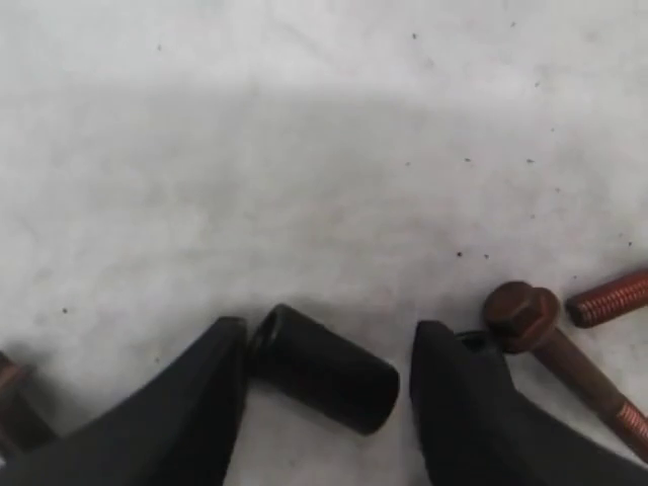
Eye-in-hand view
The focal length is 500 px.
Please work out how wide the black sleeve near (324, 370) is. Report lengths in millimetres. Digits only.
17
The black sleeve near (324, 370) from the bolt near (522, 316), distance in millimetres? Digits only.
51
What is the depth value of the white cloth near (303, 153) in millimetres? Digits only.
122
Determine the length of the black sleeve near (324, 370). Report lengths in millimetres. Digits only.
36
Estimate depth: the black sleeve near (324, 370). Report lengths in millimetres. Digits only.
110
